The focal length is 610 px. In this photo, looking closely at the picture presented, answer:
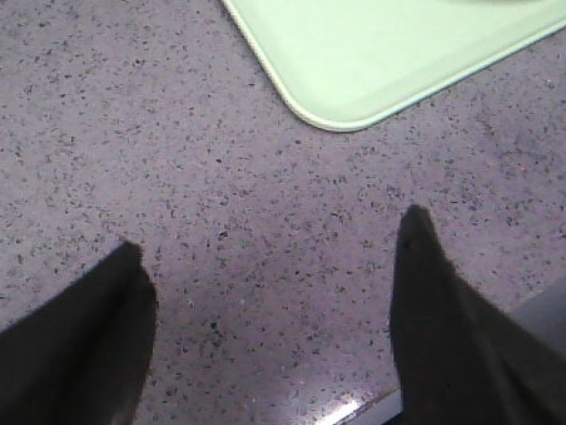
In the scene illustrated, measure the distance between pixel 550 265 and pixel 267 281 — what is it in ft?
0.456

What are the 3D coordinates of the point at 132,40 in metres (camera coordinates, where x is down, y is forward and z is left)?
(-0.091, 0.320, 0.080)

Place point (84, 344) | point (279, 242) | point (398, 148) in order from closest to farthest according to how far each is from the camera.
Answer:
1. point (84, 344)
2. point (279, 242)
3. point (398, 148)

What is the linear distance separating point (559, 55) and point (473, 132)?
0.249 feet

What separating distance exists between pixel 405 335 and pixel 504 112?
0.246 metres

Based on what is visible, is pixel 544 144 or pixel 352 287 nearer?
pixel 352 287

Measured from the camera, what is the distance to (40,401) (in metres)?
0.077

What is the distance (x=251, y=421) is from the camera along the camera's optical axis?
0.270 m

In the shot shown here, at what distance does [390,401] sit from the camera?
0.901 ft

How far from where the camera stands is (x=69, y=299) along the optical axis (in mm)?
95

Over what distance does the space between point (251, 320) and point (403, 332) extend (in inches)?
6.71

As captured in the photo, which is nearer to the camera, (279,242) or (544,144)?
(279,242)

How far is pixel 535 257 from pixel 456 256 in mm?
40

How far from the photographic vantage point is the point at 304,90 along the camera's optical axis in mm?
318

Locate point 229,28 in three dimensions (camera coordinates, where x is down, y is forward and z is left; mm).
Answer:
(-101, 328, 29)

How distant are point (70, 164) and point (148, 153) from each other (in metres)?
0.037

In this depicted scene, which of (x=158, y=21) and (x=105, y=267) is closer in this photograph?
(x=105, y=267)

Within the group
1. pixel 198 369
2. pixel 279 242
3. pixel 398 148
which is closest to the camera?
pixel 198 369

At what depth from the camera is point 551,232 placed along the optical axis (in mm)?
311

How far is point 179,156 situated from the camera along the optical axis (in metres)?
0.303

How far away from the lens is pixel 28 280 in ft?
0.912

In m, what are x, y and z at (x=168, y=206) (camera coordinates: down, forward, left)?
(-0.003, 0.295, 0.055)

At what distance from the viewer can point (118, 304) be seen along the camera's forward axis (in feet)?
0.330
